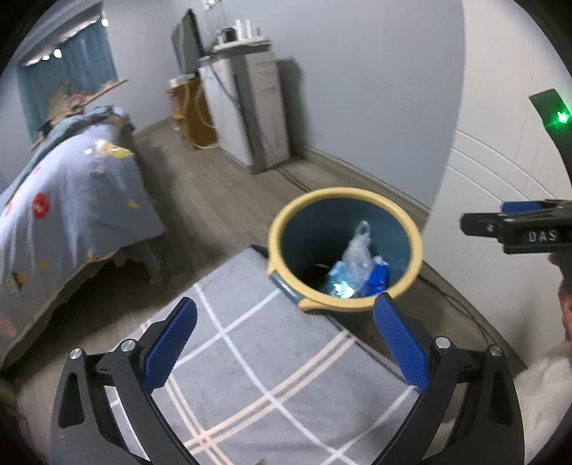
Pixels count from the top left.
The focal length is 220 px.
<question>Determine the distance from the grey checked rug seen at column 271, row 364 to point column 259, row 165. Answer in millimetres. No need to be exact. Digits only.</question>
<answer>913</answer>
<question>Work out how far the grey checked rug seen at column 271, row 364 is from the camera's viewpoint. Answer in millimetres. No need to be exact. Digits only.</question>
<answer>262</answer>
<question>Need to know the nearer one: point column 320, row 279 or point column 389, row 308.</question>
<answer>point column 389, row 308</answer>
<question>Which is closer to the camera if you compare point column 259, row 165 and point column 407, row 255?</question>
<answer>point column 407, row 255</answer>
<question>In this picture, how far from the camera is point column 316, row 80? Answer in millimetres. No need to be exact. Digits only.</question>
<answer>709</answer>
